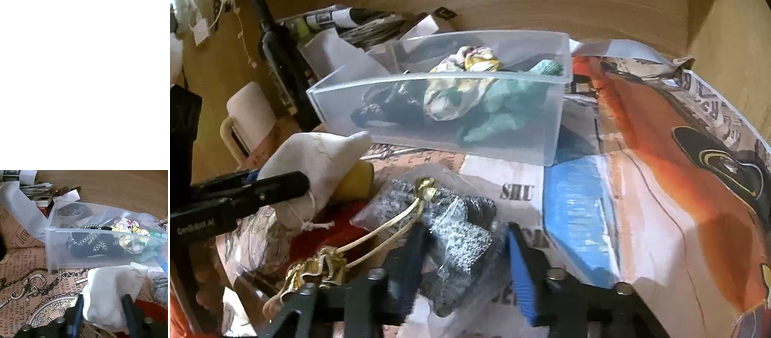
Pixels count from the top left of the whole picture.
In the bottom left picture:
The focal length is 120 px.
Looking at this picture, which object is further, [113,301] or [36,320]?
[36,320]

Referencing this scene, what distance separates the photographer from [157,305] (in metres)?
0.133

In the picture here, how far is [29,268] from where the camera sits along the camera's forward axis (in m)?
0.199

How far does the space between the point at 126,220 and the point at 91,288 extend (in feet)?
0.633

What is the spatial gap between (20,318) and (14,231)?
160mm

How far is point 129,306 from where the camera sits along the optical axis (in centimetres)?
8.8

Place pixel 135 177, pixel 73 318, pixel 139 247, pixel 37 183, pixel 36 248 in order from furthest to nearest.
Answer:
pixel 135 177 > pixel 37 183 > pixel 36 248 > pixel 139 247 > pixel 73 318

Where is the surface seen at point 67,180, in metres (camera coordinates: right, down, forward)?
(-0.065, -0.244, 0.334)

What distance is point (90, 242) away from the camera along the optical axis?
167 mm

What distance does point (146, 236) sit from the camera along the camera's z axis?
0.173 metres

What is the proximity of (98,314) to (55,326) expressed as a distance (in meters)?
0.042

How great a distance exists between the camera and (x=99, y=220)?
1.146 ft

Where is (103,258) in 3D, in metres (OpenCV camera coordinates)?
(0.033, 0.006, 0.196)

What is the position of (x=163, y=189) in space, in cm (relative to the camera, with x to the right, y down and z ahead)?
(32.7, -30.2, 37.5)

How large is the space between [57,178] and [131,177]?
26.1 centimetres

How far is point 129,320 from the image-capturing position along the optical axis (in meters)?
0.077

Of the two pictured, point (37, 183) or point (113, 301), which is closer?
point (113, 301)

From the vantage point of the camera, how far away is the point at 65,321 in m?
0.074

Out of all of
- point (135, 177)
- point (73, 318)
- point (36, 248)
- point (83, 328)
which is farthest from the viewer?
point (135, 177)

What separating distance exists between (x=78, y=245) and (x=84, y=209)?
16.6 centimetres

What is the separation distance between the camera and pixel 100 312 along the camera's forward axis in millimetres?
95

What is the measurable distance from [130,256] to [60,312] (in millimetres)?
152

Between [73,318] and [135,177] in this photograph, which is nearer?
[73,318]
